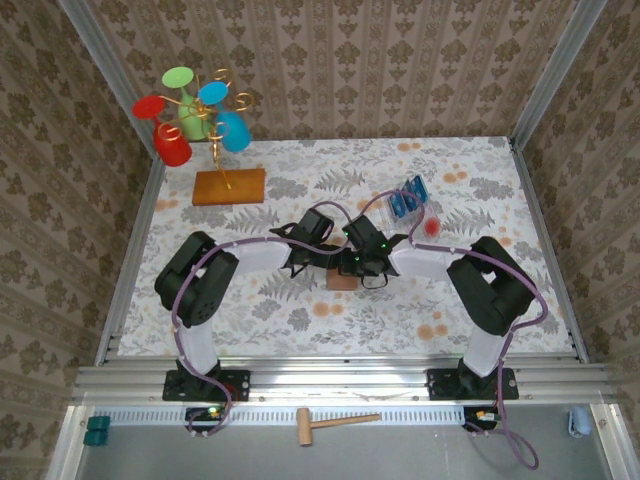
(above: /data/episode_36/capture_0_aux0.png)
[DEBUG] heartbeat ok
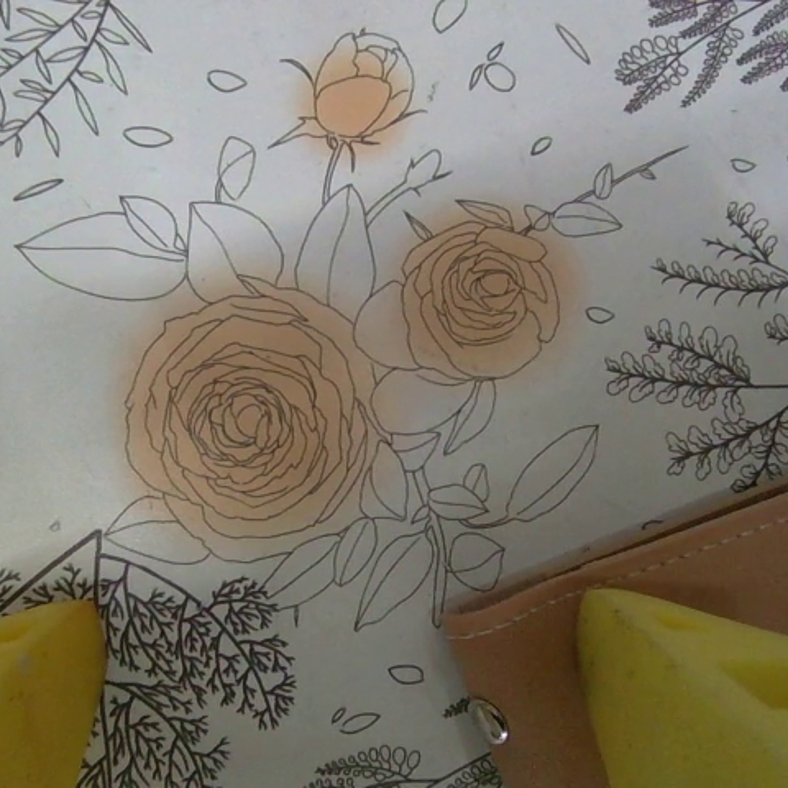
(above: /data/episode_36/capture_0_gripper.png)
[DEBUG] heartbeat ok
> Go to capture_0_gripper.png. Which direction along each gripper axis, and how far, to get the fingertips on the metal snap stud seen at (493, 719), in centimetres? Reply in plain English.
Shift 2.4 cm to the right, 1.5 cm down and 0.4 cm back.
